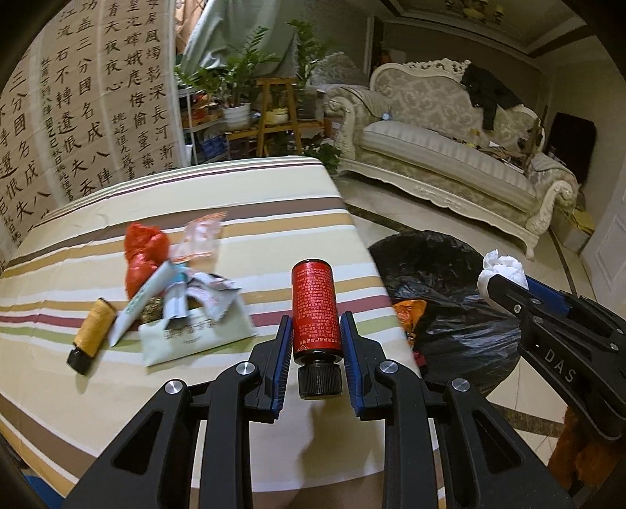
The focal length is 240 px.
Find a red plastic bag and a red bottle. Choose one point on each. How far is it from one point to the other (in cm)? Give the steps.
Red plastic bag: pixel (146, 244), depth ≈ 18.2 cm
Red bottle: pixel (318, 352), depth ≈ 10.1 cm
Difference across the image ≈ 16.7 cm
Depth difference = 18.2 − 10.1 = 8.1 cm
Straight-line distance = √(difference across the image² + depth difference²) = √(16.7² + 8.1²) = 18.6 cm
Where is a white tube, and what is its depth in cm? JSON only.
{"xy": [166, 273], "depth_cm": 15.7}
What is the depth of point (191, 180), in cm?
34.4
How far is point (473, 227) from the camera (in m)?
1.398
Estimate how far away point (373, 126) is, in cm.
138.3
